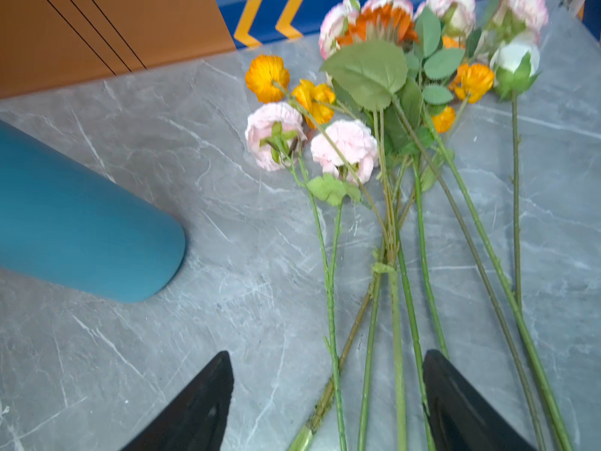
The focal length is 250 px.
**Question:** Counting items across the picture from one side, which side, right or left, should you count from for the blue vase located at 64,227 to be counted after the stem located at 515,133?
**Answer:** right

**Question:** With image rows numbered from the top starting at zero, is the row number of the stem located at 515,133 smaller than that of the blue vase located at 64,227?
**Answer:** yes

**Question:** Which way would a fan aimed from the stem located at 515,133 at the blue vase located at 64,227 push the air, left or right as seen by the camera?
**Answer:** left

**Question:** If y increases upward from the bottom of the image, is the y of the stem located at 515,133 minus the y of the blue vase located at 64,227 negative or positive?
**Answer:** positive

